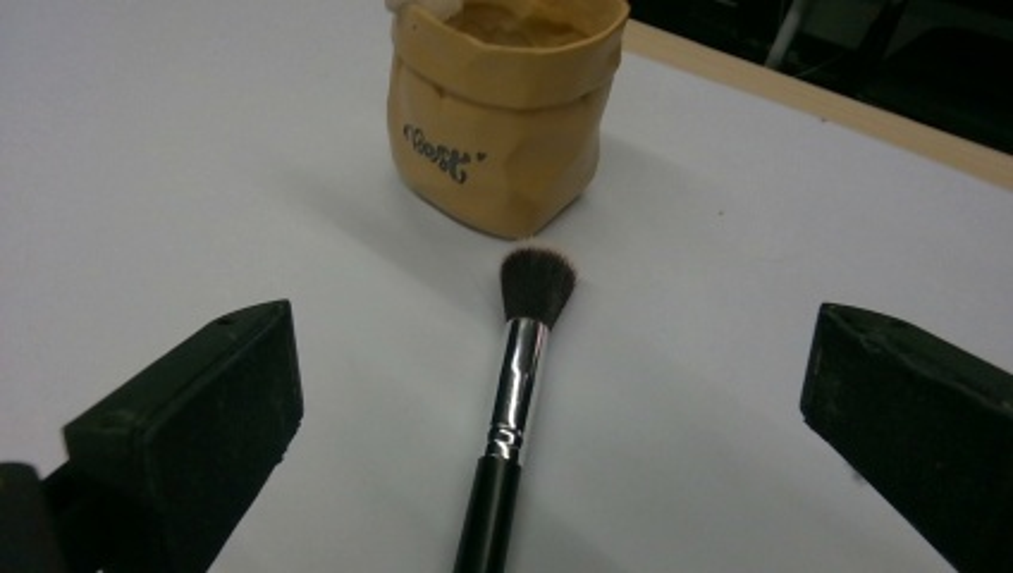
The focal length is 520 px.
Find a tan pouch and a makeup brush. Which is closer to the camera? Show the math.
Tan pouch: pixel (505, 70), depth ≈ 14.9 cm
Makeup brush: pixel (536, 273), depth ≈ 17.0 cm
Compare the depths: 14.9 < 17.0
Closer to the camera: tan pouch
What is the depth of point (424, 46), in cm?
15.8
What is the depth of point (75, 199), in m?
0.20
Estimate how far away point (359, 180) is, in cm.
22.2
